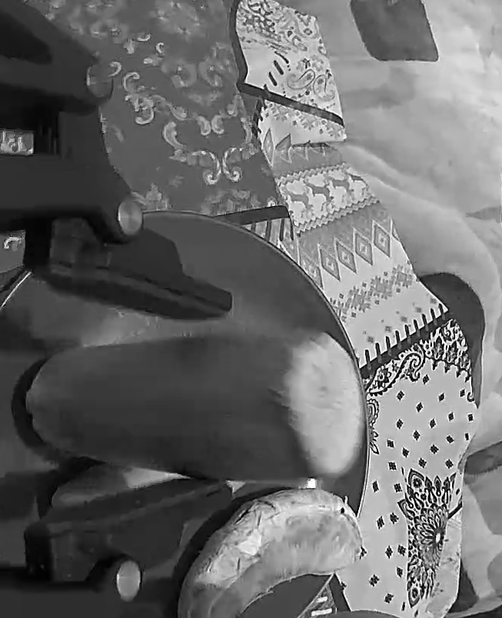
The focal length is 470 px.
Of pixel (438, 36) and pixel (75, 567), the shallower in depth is pixel (75, 567).
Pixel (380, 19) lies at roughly 393 millimeters from the camera.
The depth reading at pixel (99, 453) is 130 millimeters.
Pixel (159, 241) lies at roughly 97 millimeters from the camera.
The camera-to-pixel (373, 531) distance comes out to 243 millimeters.
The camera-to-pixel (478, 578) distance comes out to 405 millimeters.
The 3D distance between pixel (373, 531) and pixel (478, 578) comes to 285 millimeters.
